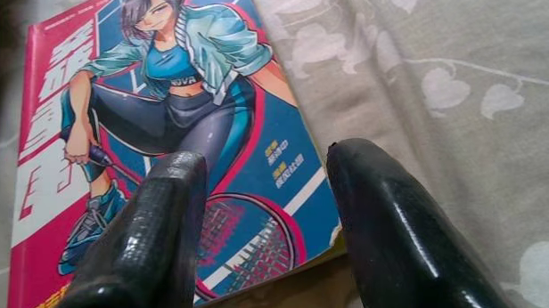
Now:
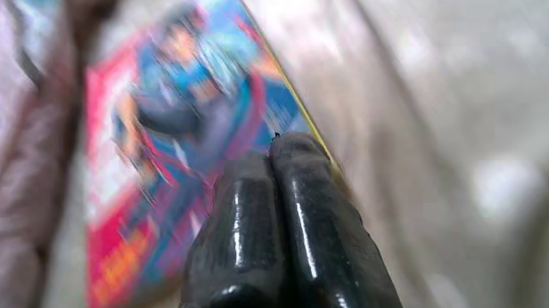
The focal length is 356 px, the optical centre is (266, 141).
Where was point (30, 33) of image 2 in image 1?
out of view
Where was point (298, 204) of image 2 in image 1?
on the gripper
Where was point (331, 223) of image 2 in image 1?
on the gripper
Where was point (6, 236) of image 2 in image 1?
out of view
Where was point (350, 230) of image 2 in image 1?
on the gripper
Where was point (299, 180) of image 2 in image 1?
on the gripper
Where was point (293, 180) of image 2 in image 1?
on the gripper
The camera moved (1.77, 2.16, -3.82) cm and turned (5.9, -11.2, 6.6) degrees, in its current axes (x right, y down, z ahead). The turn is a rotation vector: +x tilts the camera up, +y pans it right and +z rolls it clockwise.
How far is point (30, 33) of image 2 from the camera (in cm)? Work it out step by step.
Match in image 1: out of view, so can't triangulate
Estimated depth ≈ 31.3 cm
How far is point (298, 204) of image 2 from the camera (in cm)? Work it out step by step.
Match in image 1: it moves with the camera, so can't triangulate
Estimated depth ≈ 6.5 cm
